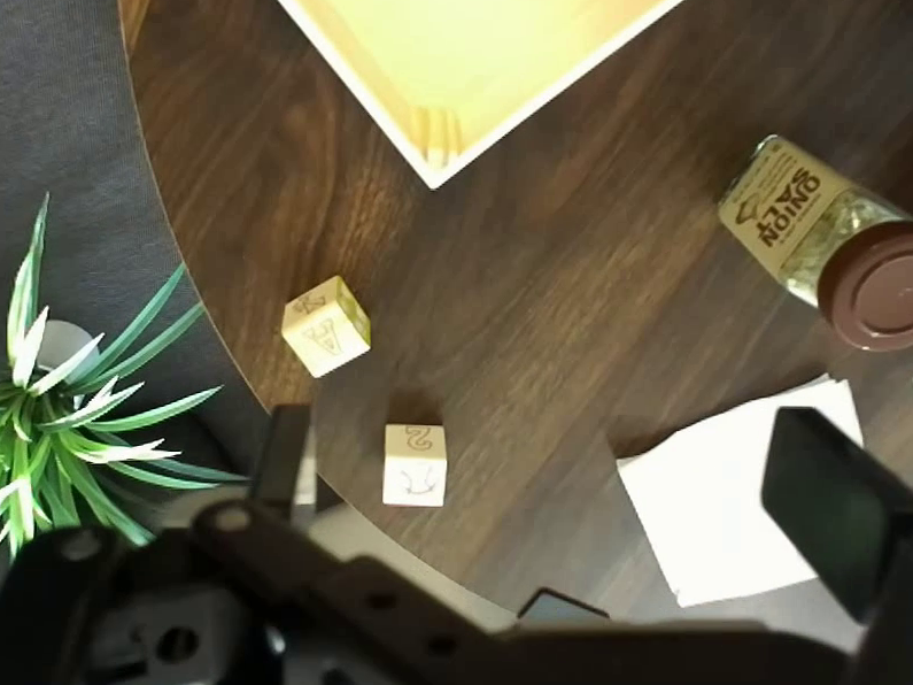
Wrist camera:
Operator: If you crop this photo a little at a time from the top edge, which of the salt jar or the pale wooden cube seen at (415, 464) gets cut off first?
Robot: the salt jar
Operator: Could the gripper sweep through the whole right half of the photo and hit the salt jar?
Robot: yes
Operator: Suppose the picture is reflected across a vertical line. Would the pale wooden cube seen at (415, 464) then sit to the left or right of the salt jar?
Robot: right
